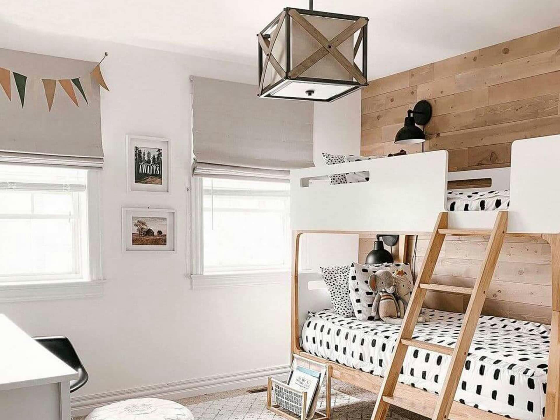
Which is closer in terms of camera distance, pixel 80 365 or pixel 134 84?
pixel 80 365

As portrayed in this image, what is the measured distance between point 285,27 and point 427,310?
2492 millimetres

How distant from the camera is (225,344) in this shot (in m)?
4.08

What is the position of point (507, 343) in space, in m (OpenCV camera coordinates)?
(1.13, 0.66, 2.76)

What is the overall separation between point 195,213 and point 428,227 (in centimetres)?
181

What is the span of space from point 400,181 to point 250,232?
5.46 feet

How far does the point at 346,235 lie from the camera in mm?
4609

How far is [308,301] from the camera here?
3869 millimetres

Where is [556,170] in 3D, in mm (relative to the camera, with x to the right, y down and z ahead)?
(1105, -157, 2213)

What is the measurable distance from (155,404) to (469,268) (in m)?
2.28

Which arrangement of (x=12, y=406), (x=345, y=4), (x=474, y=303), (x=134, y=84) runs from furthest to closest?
(x=134, y=84) → (x=345, y=4) → (x=474, y=303) → (x=12, y=406)

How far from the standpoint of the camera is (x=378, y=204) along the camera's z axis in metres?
3.05

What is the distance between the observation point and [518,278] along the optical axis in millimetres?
3473

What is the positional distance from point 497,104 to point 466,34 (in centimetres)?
51

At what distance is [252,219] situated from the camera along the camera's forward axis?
4.29 meters

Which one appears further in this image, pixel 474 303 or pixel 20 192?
pixel 20 192

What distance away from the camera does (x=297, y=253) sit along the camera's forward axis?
151 inches

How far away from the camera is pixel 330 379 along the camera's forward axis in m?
3.38

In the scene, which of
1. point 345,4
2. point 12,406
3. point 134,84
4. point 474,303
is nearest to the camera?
point 12,406

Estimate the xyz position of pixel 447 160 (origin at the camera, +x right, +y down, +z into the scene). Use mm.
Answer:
(793, -235, 2617)

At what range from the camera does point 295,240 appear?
3834 millimetres

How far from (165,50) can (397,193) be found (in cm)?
196

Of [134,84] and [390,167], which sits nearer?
[390,167]
